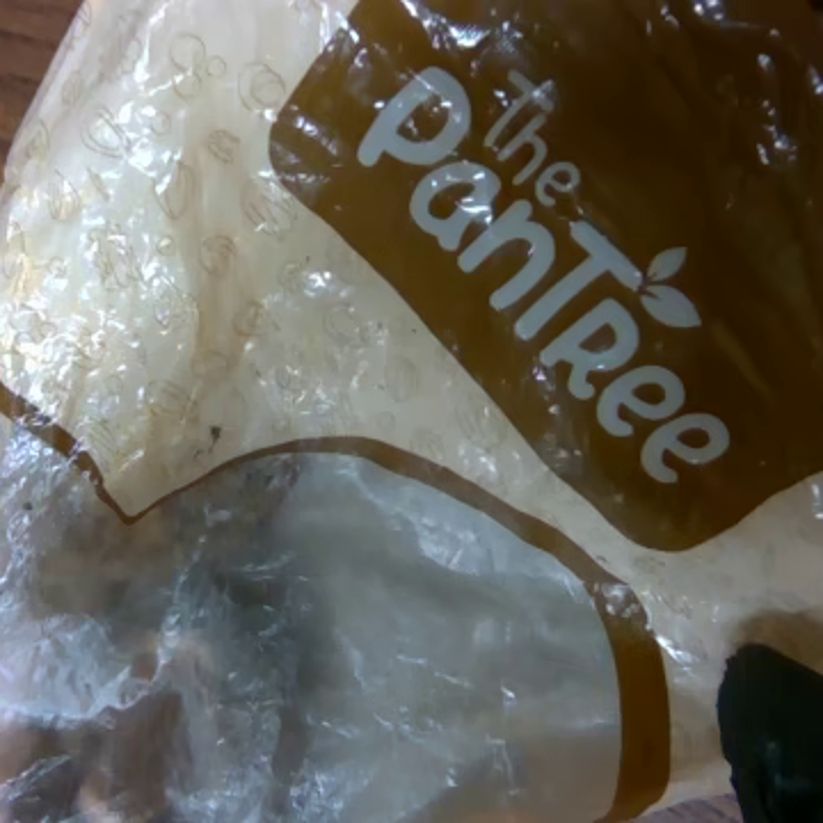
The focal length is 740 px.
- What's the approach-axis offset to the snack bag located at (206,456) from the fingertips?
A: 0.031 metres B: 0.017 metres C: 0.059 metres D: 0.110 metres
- B: 0.017 metres
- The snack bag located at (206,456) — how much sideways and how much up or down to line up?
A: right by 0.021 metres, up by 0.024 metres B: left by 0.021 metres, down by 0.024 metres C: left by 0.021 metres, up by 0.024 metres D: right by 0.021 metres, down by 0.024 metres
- C: left by 0.021 metres, up by 0.024 metres
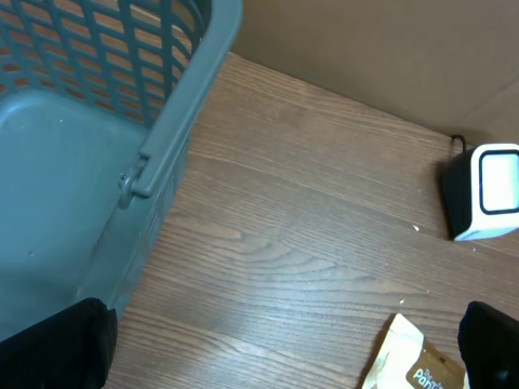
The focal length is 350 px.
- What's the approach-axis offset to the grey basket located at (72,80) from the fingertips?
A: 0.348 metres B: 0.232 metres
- A: 0.348 metres
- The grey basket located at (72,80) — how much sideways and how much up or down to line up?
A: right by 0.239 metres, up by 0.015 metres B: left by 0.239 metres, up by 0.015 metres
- B: left by 0.239 metres, up by 0.015 metres
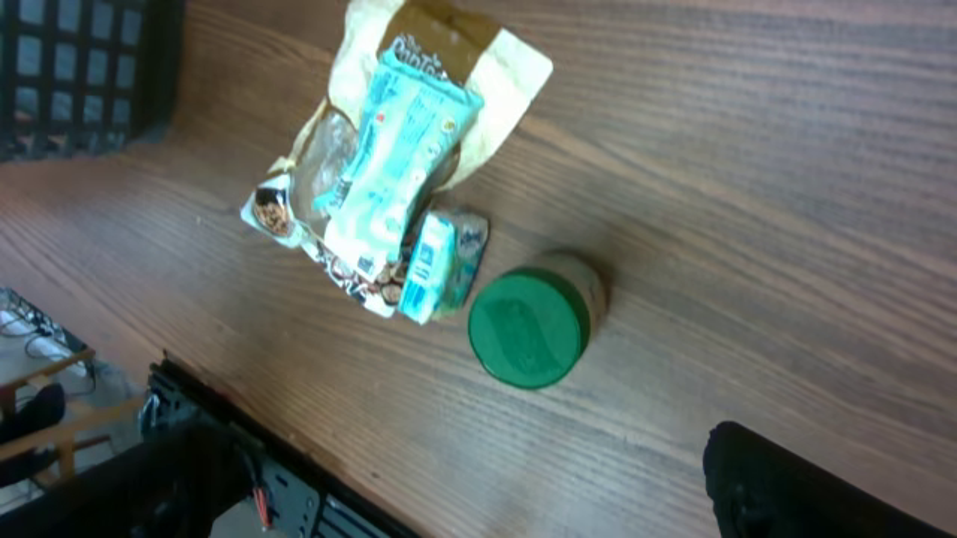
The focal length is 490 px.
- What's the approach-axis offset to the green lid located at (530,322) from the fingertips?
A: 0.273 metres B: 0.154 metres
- B: 0.154 metres
